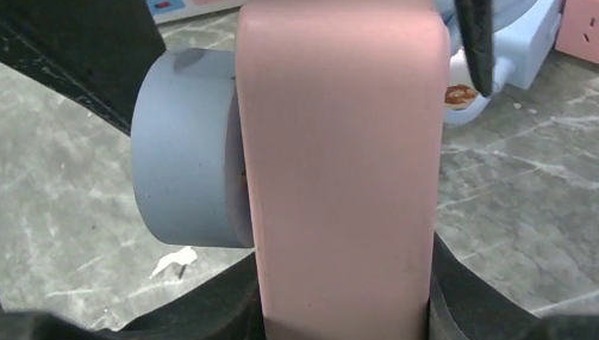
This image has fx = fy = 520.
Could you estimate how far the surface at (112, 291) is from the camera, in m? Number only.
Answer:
0.372
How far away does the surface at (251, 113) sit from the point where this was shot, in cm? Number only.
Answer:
6.9
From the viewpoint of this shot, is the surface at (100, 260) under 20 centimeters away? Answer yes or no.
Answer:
No
